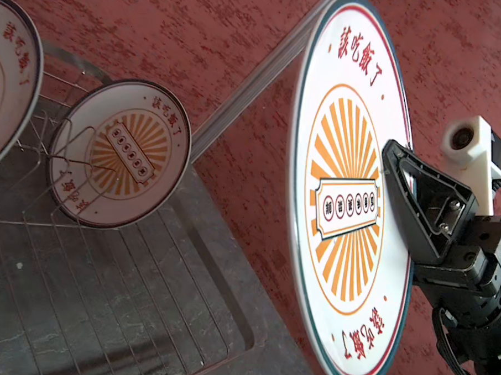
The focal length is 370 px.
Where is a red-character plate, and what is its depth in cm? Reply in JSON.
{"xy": [350, 106], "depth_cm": 19.5}
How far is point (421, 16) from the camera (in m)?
0.749
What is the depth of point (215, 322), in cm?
54.5
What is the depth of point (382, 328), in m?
0.216
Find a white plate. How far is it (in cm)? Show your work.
Position in the image: (122, 138)
Opposite edges: (70, 217), (168, 91)
Apparent size = √((168 - 70)² + (217 - 91)²) = 160 px
Physical size ≈ 17.8 cm
Distance from the camera = focal length · physical size / apparent size = 370 · 17.8 / 160 = 41.2 cm
